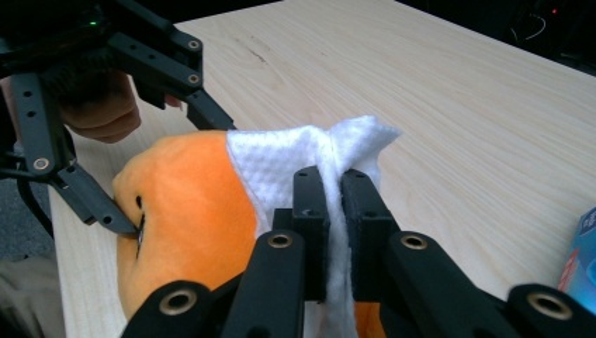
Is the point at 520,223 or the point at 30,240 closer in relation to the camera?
the point at 520,223

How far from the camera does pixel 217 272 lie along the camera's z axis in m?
0.101

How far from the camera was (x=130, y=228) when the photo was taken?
0.126m

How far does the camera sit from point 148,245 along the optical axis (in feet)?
0.355

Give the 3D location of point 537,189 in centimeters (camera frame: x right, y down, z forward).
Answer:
(20.3, 1.6, 25.6)

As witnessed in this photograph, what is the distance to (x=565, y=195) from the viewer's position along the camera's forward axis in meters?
0.251

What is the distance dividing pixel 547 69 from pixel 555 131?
0.150 m

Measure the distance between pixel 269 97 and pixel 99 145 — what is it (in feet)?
0.593

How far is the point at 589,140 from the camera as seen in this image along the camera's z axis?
0.987 ft

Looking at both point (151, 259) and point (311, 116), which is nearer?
point (151, 259)

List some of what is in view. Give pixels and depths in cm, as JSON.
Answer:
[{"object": "orange toy", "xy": [186, 211], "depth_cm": 10.8}, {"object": "white wipe", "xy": [309, 159], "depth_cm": 10.9}]

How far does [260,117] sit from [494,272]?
0.244 meters

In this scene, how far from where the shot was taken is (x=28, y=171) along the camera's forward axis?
0.131 m

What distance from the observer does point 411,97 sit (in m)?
0.354

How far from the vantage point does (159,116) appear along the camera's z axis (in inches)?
12.92

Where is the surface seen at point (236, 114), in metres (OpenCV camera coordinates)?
(-0.065, -0.060, 0.330)

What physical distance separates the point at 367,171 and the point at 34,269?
1.229 feet

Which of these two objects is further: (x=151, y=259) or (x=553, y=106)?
(x=553, y=106)
